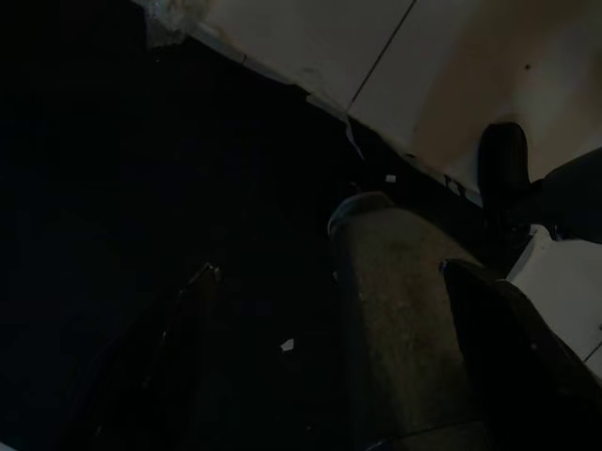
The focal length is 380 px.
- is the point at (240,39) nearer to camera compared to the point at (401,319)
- no
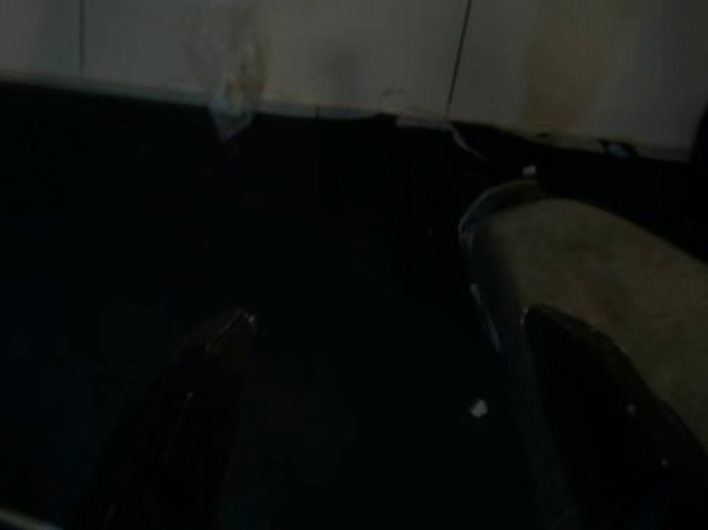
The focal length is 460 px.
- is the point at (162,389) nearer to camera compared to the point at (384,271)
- yes
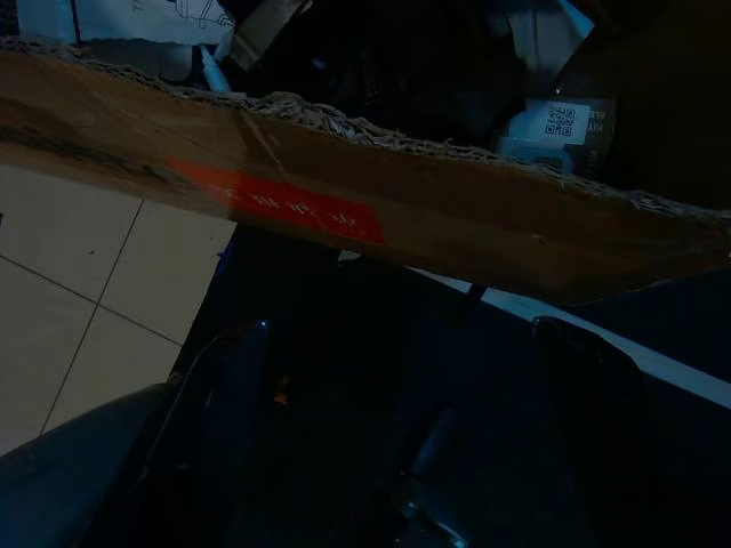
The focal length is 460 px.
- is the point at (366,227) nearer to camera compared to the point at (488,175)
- no
